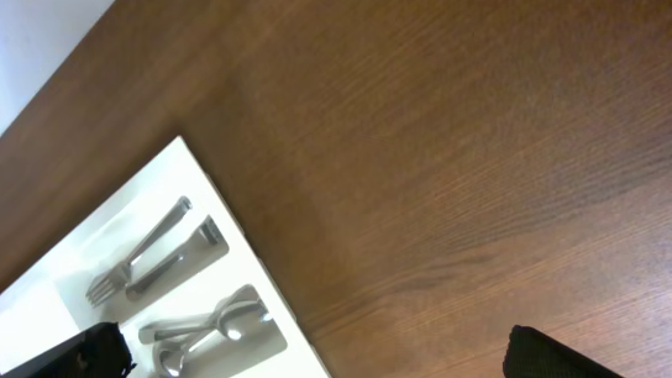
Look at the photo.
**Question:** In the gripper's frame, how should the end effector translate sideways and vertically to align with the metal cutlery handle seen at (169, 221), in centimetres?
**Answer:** It's 15.8 cm to the left and 13.4 cm down.

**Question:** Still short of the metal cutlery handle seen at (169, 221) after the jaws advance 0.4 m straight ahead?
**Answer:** No.

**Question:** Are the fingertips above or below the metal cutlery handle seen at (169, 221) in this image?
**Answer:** The fingertips appear below the metal cutlery handle seen at (169, 221) in the image.

